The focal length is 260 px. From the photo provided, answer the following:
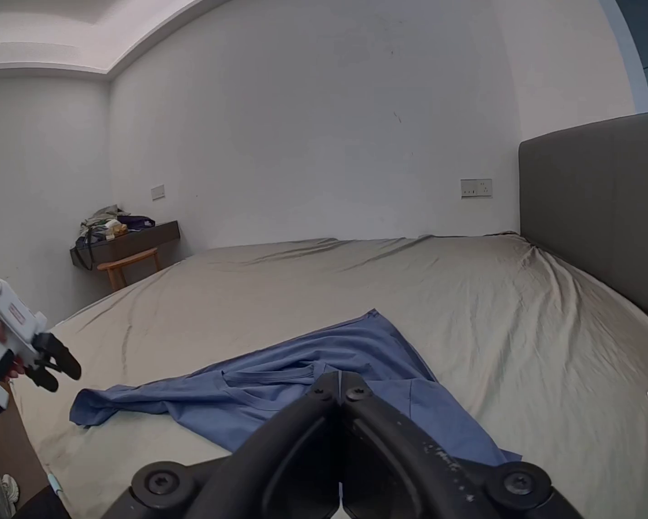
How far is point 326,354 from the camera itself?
18.93 inches

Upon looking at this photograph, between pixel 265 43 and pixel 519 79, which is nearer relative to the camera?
pixel 519 79

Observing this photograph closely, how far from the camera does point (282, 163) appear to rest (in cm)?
143.2

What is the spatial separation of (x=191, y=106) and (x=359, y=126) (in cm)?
122.4

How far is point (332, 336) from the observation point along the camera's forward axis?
531mm

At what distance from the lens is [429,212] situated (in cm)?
128.5

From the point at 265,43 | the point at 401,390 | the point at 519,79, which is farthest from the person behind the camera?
the point at 265,43

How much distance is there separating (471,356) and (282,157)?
4.537ft

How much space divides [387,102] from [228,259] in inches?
47.23

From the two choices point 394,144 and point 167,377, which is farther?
point 394,144

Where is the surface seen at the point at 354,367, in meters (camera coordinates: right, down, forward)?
(0.052, 0.191, 0.429)

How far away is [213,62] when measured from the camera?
1.344 m

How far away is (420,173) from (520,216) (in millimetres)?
595

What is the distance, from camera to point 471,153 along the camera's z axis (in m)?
1.124

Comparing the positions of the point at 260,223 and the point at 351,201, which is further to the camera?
the point at 260,223

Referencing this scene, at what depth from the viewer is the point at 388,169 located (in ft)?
4.205

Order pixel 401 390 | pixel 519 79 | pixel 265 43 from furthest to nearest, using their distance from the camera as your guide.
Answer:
pixel 265 43
pixel 519 79
pixel 401 390

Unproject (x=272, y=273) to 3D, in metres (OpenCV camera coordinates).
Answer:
(-0.207, 0.056, 1.029)

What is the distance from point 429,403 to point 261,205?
145.7 centimetres

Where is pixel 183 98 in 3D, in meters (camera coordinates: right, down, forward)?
(-1.050, -1.169, 1.483)

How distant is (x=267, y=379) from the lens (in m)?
0.426

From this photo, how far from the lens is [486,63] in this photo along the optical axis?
933 millimetres

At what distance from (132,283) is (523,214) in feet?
7.840
